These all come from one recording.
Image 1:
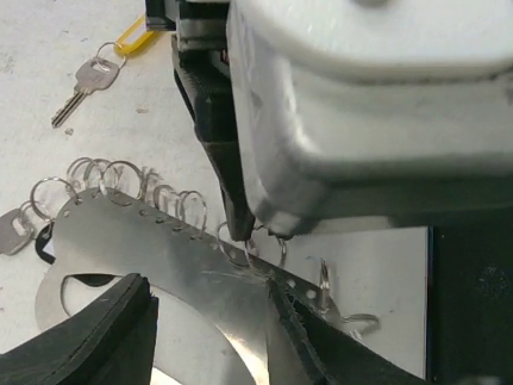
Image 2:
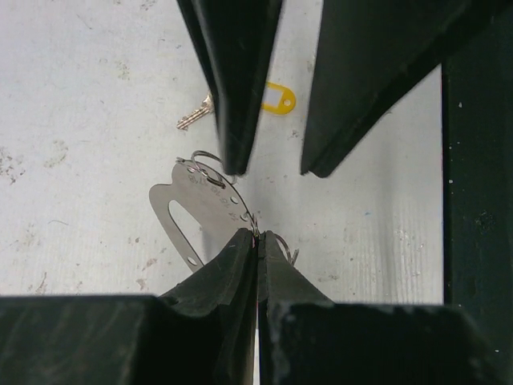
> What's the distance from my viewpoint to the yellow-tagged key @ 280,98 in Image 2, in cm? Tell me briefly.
26.7 centimetres or so.
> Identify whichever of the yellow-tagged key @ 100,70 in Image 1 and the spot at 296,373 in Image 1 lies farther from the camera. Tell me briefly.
The farther one is the yellow-tagged key @ 100,70 in Image 1.
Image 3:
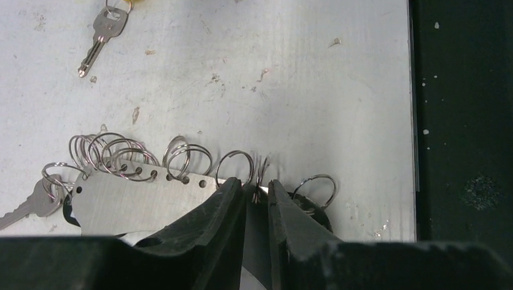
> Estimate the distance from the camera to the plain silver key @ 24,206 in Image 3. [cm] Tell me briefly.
About 19.6 centimetres.
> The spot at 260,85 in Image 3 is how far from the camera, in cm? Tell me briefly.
Close to 17.4 centimetres.
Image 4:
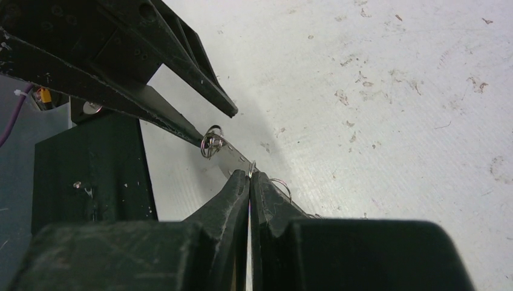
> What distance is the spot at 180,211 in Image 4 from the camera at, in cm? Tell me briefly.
Maybe 25.9 centimetres.
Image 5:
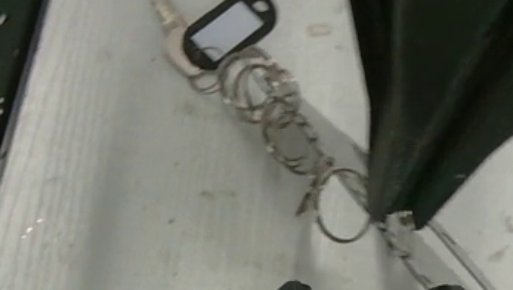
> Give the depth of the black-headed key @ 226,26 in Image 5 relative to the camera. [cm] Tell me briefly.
Around 29.2 centimetres.
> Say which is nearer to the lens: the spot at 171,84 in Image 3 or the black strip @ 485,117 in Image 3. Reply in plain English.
The black strip @ 485,117 in Image 3, by the look of it.
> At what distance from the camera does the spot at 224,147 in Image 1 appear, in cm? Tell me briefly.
Its depth is about 15.0 centimetres.
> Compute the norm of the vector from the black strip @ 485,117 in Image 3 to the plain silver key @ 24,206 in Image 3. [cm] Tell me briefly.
approx 26.5 centimetres
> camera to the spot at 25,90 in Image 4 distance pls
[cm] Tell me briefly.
38.0 centimetres.
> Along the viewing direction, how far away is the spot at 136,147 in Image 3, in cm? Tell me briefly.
18.6 centimetres.
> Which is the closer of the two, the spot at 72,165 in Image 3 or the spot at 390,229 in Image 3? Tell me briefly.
Pretty sure it's the spot at 390,229 in Image 3.
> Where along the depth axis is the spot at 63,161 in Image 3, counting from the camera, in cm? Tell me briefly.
I'd estimate 19.7 centimetres.
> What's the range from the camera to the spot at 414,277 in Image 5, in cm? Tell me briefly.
Approximately 27.4 centimetres.
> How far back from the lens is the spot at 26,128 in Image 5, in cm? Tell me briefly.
Approximately 26.3 centimetres.
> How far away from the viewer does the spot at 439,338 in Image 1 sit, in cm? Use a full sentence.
The camera is 21.6 centimetres from the spot at 439,338 in Image 1.
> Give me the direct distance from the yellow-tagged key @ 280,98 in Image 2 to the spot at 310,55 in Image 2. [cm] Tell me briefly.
I get 4.3 centimetres.
